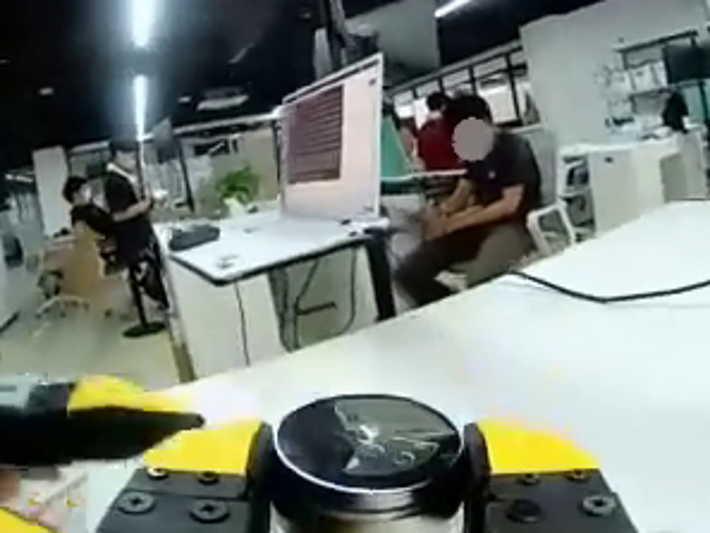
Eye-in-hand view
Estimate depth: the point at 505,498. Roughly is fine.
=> ~78 millimeters.
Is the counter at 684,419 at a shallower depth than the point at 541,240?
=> Yes.
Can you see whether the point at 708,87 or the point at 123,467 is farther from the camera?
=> The point at 708,87.
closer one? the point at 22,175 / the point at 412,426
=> The point at 412,426.
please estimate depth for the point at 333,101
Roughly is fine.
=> ~777 millimeters.
